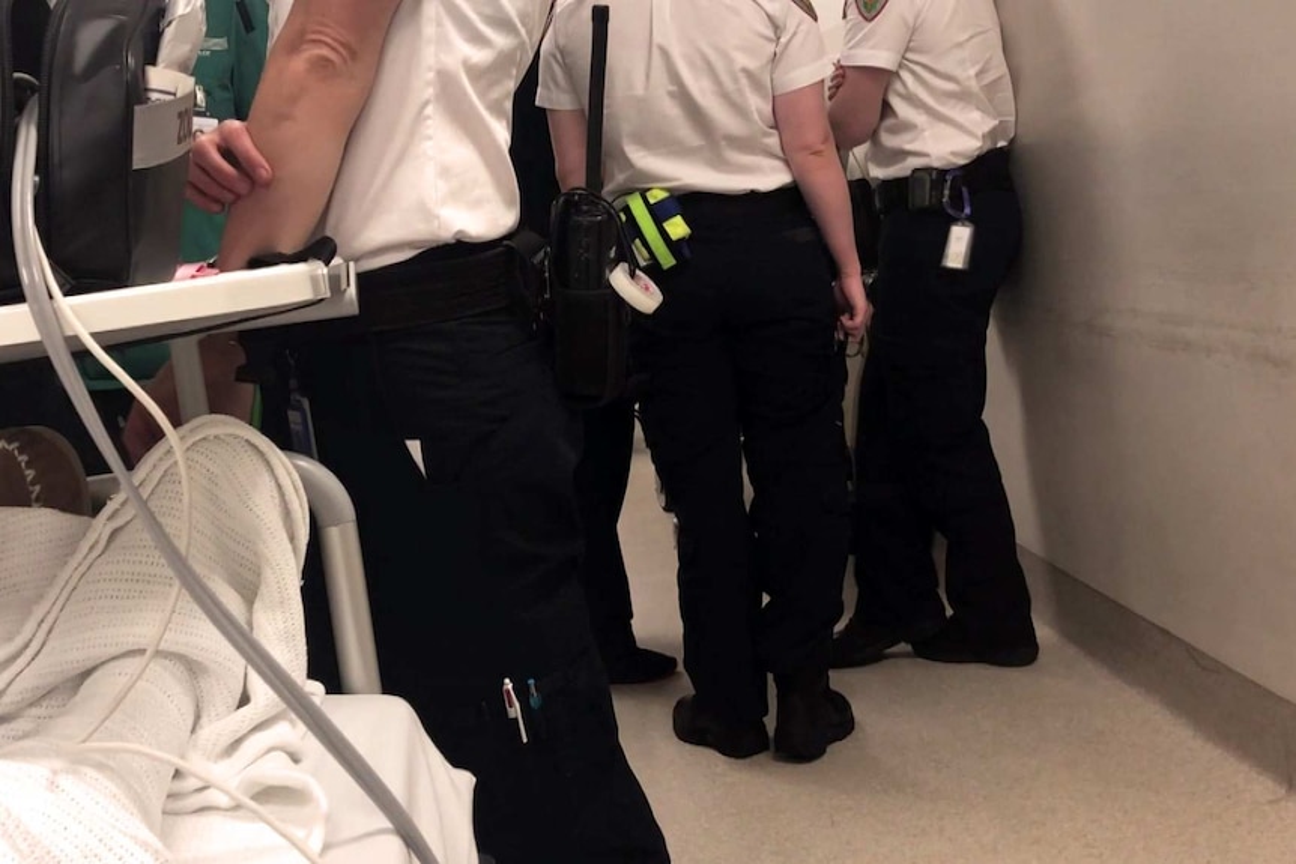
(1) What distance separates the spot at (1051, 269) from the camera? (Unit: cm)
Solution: 329.2 centimetres
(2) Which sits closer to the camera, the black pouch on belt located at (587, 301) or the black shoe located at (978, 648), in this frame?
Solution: The black pouch on belt
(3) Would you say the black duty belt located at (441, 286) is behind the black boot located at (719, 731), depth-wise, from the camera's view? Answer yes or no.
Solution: No
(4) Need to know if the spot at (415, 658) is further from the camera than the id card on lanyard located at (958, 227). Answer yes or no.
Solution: No
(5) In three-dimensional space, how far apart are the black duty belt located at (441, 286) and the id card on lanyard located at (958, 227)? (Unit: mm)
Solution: 1442 millimetres
